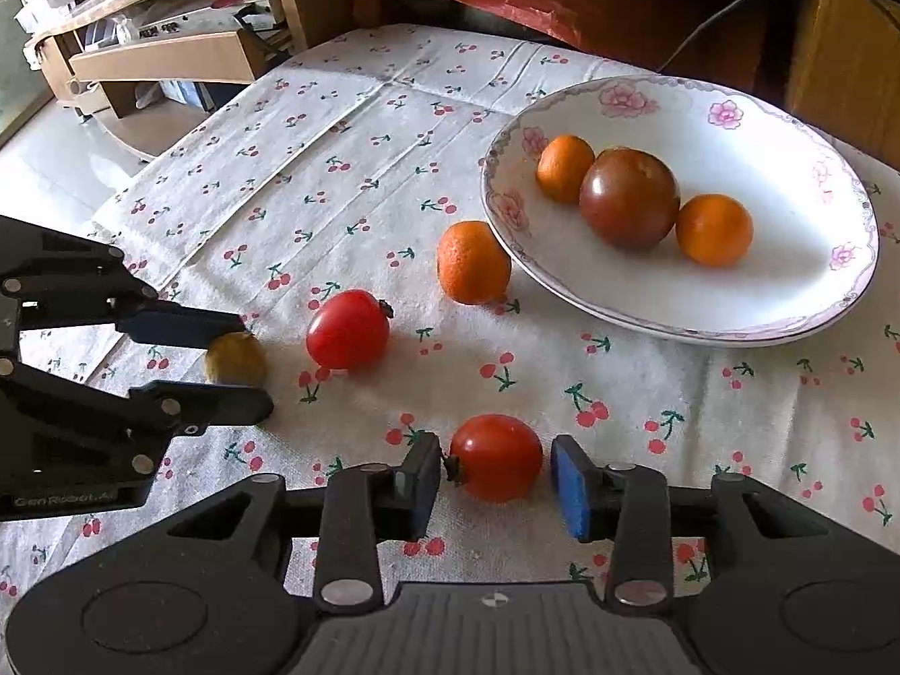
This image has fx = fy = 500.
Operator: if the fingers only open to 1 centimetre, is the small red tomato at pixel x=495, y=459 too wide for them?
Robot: Yes
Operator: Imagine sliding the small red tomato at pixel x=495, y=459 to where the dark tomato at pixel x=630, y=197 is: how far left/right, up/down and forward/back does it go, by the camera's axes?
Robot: Right: 5.2 centimetres; up: 8.9 centimetres; forward: 4.3 centimetres
